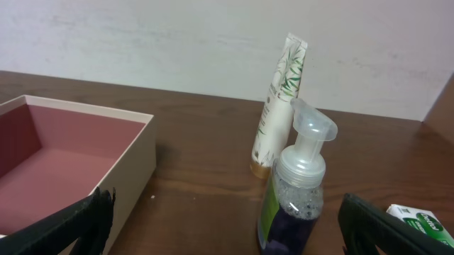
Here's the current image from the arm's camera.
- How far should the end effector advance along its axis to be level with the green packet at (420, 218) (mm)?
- Around 141 mm.
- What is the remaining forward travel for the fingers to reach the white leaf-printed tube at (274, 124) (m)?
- Around 0.210 m.
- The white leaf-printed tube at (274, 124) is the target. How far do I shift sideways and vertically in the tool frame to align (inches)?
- 2.6 in to the right / 2.1 in down.
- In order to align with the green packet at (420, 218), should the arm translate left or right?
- Right.
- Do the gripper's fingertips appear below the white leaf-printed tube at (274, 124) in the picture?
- Yes.
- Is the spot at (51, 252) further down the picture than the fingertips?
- Yes.
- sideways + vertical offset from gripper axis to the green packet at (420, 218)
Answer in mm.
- 242 mm to the right / 151 mm down.
